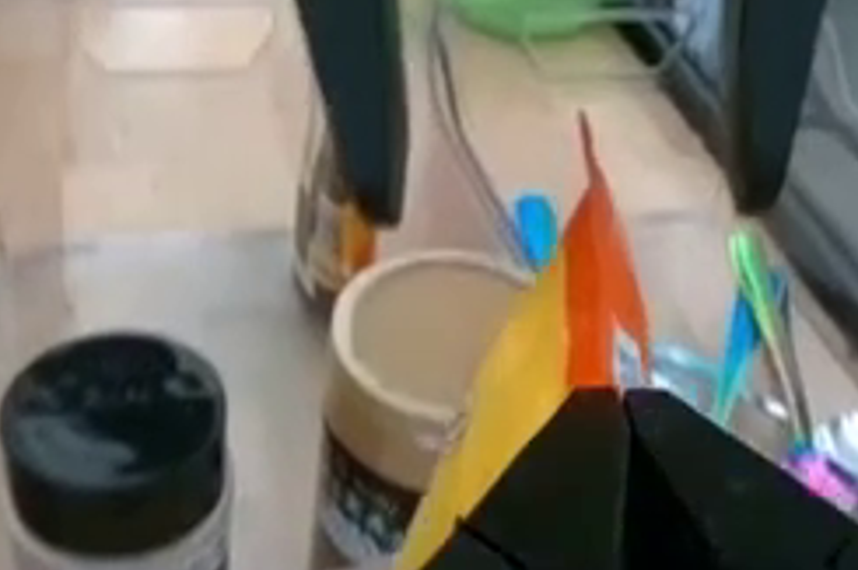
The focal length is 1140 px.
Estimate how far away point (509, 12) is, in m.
0.613
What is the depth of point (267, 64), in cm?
56.7
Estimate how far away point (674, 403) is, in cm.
10.0
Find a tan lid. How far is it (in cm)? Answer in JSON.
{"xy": [418, 316], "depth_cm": 26.9}
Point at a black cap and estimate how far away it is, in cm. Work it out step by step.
Location: (117, 403)
Opposite edges: (108, 337), (118, 554)
Size in pixels = sqrt((118 - 108)**2 + (554 - 337)**2) = 217 px
Physical size ~ 4.5 cm
Depth = focal length * physical size / size in pixels = 1140 * 4.5 / 217 = 23.6 cm
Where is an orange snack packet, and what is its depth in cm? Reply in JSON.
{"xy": [576, 333], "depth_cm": 12.0}
